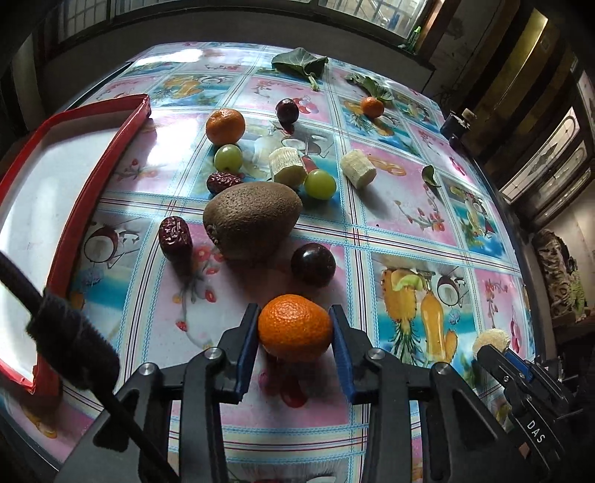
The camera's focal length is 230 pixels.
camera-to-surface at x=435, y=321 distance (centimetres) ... 15.7
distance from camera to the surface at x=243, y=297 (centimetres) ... 13.4
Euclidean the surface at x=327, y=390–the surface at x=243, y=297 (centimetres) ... 7.6
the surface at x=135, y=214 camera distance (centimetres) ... 14.0
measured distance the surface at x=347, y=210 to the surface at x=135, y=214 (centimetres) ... 17.1
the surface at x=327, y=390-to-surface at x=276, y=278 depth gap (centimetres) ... 2.8
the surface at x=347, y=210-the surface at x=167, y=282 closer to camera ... surface at x=167, y=282
